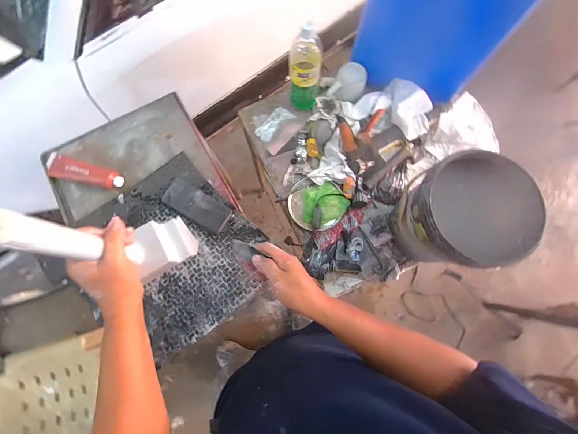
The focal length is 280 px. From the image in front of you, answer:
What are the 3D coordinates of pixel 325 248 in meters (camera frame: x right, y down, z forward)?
(0.097, 0.083, 0.737)

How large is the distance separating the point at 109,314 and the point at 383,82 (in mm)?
893

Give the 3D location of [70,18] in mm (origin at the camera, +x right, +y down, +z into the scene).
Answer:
(-542, -492, 693)

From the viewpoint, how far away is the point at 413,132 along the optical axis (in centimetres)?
75.6

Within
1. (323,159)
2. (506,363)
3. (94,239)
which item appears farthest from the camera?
(506,363)

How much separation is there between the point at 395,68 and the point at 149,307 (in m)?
0.875

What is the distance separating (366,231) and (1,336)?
185.2cm

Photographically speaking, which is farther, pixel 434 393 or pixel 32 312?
pixel 32 312

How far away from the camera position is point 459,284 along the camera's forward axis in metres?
1.321

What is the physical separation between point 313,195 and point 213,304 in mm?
376

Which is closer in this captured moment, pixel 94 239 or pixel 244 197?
pixel 94 239

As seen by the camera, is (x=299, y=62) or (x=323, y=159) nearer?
(x=299, y=62)

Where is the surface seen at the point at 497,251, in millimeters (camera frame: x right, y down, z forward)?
(412, 68, 551)

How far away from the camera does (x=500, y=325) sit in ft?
4.248

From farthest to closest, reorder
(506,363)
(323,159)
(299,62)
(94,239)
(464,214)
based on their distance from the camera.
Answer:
(506,363)
(323,159)
(299,62)
(464,214)
(94,239)

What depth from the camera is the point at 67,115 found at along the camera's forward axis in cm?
79.7

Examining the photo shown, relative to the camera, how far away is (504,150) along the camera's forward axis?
1.913m

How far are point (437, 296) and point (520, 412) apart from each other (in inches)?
48.52

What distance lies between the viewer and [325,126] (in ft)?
2.599

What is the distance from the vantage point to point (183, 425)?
131.6cm

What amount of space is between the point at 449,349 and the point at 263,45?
1174 millimetres

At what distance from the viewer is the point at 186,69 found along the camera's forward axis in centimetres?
100.6

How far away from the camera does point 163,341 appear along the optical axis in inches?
20.56
